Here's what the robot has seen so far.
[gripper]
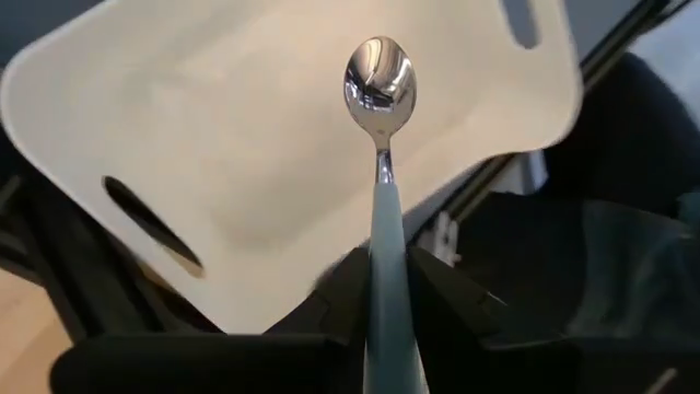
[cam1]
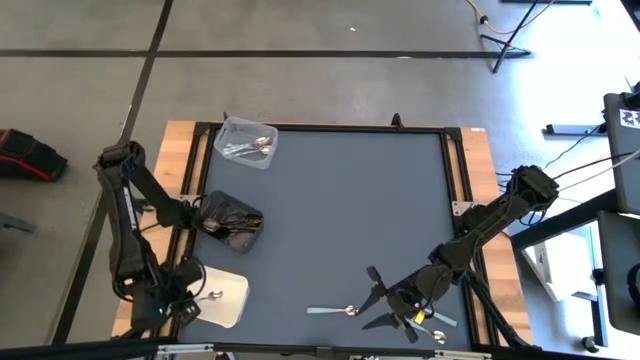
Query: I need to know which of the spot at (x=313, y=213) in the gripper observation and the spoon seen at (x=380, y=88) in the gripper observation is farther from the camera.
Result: the spot at (x=313, y=213) in the gripper observation
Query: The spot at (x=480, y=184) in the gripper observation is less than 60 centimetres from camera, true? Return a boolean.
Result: true
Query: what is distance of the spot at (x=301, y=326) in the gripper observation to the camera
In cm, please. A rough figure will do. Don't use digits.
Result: six centimetres
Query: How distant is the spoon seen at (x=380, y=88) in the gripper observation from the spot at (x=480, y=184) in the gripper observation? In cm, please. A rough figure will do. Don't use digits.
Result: eighteen centimetres
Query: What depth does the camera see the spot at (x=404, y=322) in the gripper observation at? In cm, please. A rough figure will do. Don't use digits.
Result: nine centimetres
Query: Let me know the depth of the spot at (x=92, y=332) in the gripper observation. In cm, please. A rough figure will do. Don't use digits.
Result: fifteen centimetres
